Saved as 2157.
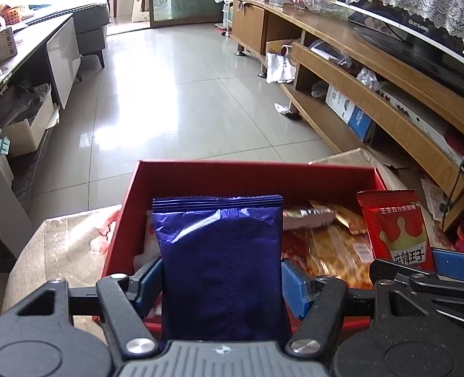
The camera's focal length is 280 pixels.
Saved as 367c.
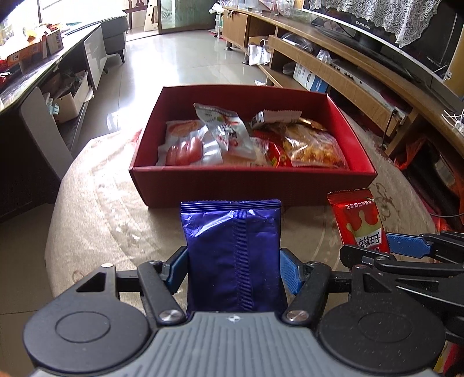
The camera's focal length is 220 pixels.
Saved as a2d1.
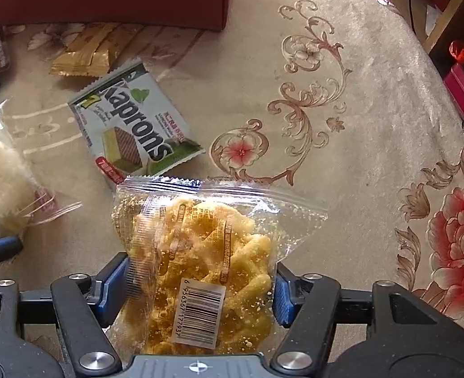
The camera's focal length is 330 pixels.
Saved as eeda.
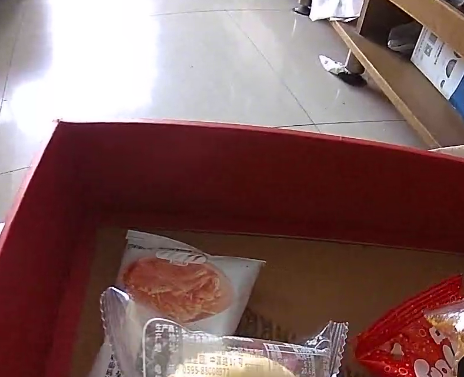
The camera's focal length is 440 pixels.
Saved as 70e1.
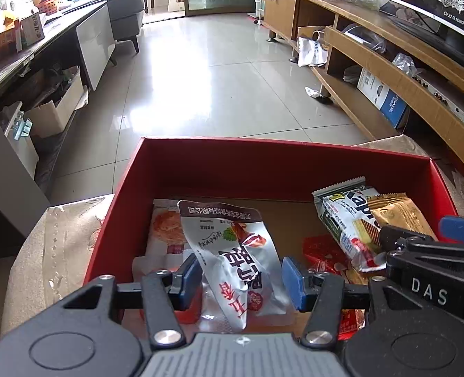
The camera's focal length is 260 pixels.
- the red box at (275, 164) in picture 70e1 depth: 0.223 m.
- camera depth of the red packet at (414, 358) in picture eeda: 0.173 m.
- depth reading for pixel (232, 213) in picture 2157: 0.153 m.
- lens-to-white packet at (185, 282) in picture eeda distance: 0.193 m.
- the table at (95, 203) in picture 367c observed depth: 0.246 m.
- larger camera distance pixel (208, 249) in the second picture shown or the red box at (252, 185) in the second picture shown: The red box at (252, 185) in the second picture shown.
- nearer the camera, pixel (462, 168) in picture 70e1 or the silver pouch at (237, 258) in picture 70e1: The silver pouch at (237, 258) in picture 70e1.
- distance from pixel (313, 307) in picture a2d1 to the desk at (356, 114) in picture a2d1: 0.169 m.
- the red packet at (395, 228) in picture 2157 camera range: 0.161 m.
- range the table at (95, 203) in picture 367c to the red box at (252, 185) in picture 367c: 0.205 m.
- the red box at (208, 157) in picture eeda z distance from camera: 0.214 m.
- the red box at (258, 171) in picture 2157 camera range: 0.305 m.
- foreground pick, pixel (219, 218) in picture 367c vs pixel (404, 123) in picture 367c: Pixel (219, 218) in picture 367c.
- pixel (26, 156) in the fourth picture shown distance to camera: 0.691 m.
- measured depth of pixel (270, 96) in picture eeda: 0.866 m.
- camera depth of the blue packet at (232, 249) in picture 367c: 0.143 m.
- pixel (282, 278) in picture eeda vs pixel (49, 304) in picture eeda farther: Pixel (282, 278) in picture eeda.
